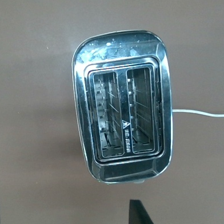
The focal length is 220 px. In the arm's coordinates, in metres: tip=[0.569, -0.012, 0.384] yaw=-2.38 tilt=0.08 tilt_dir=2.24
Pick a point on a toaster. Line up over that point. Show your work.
Toaster: at (122, 123)
Spot straight below the gripper: (75, 117)
Error right in the picture: about 0.079 m
Error up in the picture: about 0.020 m (measured in the arm's xy plane; from this camera angle, the point appears below the landing spot)
Picture right, in the arm's axes = (cos(yaw), sin(yaw)) = (cos(-2.38), sin(-2.38)) = (-0.724, -0.690)
Picture up, in the arm's axes = (-sin(yaw), cos(yaw)) = (0.690, -0.724)
Move = error right * picture right + error up * picture up = 0.079 * (-0.724, -0.690) + 0.020 * (0.690, -0.724) = (-0.043, -0.069) m
New position = tip + move = (0.569, -0.012) + (-0.043, -0.069) = (0.526, -0.081) m
Length of the move = sqrt((-0.043)^2 + (-0.069)^2) = 0.081 m
Lined up to begin with (within 0.02 m)? 0.081 >= 0.02, so no
